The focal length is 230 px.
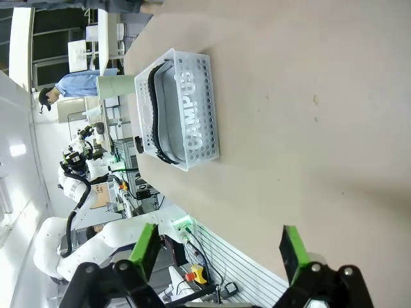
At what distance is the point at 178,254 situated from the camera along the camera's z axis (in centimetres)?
208.7

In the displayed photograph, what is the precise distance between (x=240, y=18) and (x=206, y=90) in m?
0.145

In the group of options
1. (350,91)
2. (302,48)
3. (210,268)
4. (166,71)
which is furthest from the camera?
(210,268)

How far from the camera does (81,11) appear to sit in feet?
14.548

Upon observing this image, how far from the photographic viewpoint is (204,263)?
3.108 ft

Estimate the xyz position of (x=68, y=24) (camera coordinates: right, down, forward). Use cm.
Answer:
(-340.6, -331.4, 436.9)

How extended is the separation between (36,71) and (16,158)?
255.9 cm

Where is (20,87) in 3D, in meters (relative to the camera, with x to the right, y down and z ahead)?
(-3.974, -1.537, 3.697)

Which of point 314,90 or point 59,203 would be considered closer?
point 314,90

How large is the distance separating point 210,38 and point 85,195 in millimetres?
883

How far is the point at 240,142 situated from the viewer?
376mm

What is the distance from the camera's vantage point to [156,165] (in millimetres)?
826

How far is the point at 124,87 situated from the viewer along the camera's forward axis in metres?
0.770

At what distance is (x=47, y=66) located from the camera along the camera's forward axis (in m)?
4.359

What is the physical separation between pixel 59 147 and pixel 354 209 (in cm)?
563.8

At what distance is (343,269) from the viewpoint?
3.32 inches

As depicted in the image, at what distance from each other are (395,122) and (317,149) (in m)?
0.101

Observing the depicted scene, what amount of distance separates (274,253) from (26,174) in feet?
15.253

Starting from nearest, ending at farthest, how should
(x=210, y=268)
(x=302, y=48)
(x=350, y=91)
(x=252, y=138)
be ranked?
(x=350, y=91), (x=302, y=48), (x=252, y=138), (x=210, y=268)

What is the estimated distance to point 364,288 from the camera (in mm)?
70

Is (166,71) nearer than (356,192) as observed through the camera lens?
No

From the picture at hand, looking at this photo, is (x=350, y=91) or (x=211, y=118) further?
(x=211, y=118)

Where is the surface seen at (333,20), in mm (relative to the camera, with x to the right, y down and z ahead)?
(133, -145, 188)
